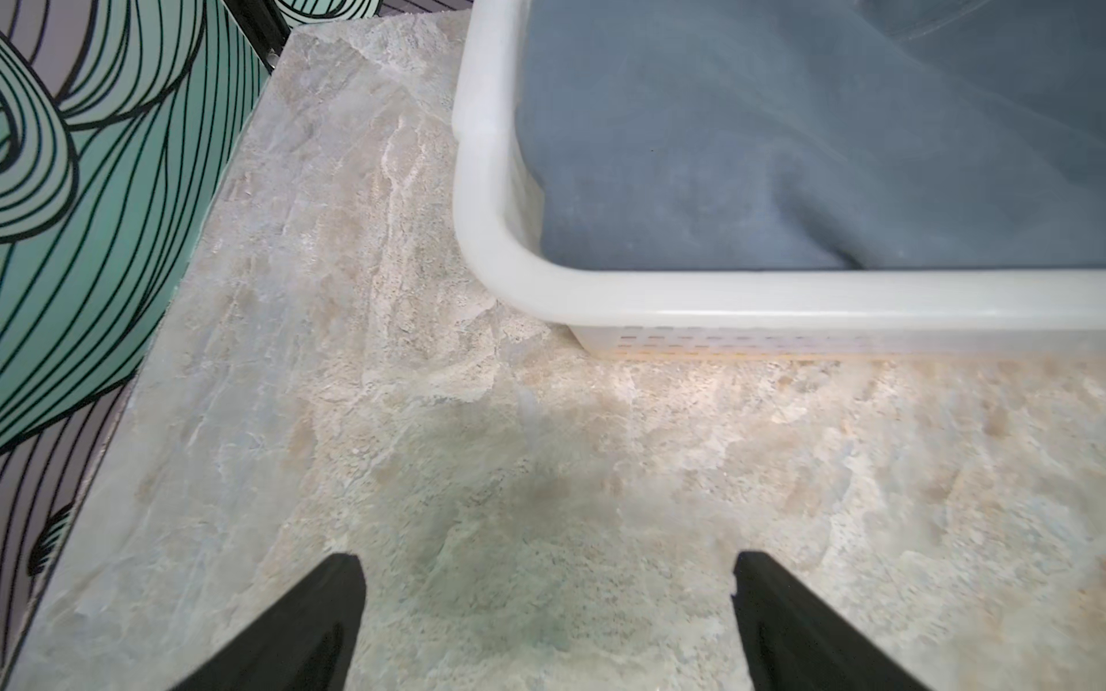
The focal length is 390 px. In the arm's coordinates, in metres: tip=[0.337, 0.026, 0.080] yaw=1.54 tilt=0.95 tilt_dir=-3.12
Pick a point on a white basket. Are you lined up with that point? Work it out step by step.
White basket: at (693, 315)
Spot straight below the gripper: (561, 565)
Offset right in the picture ≈ 0.036 m
Offset up in the picture ≈ 0.045 m
Picture right, in the arm's axes = (cos(yaw), sin(yaw)) = (cos(1.54), sin(1.54)) = (0.031, 1.000)
Picture up, in the arm's axes = (-sin(yaw), cos(yaw)) = (-1.000, 0.031)
Move = offset right × picture right + offset up × picture up = 0.036 × (0.031, 1.000) + 0.045 × (-1.000, 0.031) = (-0.044, 0.037) m
New position = tip + move = (0.337, 0.026) + (-0.044, 0.037) = (0.293, 0.063) m
Length of the move = √((-0.044)² + 0.037²) = 0.057 m
Lined up (within 0.02 m)? 0.057 ≥ 0.02, so no
